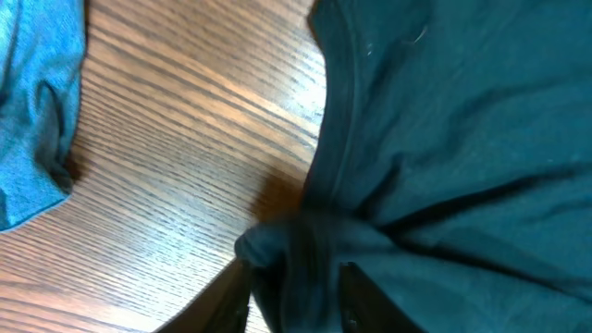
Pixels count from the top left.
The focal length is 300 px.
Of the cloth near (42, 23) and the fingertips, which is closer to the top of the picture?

The cloth near (42, 23)

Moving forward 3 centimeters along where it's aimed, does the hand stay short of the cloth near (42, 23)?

Yes

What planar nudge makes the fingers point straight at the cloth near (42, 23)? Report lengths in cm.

11.0 centimeters left / 7.1 centimeters up

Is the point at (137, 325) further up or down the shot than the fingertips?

Down

